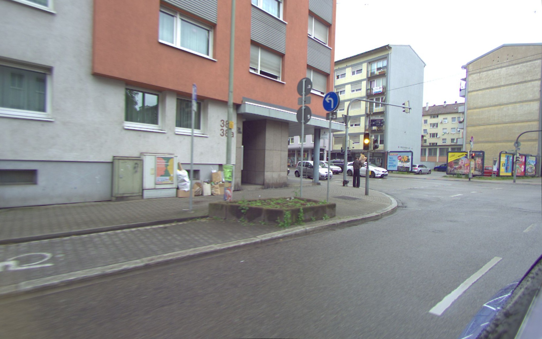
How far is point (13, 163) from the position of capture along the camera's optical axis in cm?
703

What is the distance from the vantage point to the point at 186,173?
34.4 feet

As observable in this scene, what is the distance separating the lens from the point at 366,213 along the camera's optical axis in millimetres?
8513

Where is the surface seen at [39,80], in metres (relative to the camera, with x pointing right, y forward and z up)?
(-6.27, 7.70, 2.28)

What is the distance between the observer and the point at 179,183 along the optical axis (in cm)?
984

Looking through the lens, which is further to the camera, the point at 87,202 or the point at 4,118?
the point at 87,202

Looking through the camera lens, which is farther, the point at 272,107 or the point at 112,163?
the point at 272,107

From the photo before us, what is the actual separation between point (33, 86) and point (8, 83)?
50 centimetres

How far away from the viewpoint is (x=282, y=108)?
42.1 feet

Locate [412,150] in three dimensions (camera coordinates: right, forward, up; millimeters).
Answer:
(20036, 38580, 2019)

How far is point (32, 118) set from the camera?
724 cm

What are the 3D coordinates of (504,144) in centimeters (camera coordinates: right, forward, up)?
(3674, 4335, 327)

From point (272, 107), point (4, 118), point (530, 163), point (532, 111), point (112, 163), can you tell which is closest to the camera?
point (4, 118)

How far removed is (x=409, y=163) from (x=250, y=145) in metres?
32.3

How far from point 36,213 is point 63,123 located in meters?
2.59

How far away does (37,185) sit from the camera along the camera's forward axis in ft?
24.2

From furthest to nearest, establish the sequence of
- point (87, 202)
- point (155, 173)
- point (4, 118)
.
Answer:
point (155, 173) → point (87, 202) → point (4, 118)

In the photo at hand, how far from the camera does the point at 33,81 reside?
300 inches

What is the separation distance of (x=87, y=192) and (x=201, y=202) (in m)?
3.26

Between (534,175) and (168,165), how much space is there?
157 ft

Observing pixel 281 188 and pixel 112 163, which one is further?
pixel 281 188

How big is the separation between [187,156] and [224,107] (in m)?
2.54

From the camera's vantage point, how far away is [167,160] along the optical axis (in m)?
9.47
